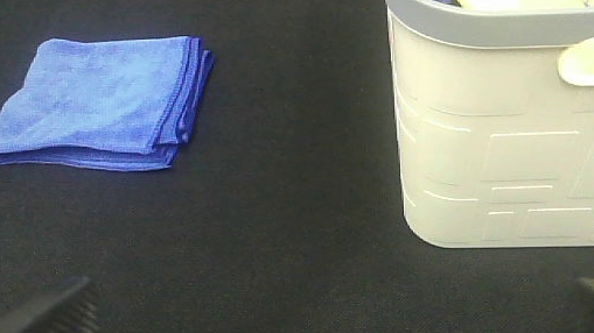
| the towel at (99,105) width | 17.5cm |
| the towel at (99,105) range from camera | 53.6cm |
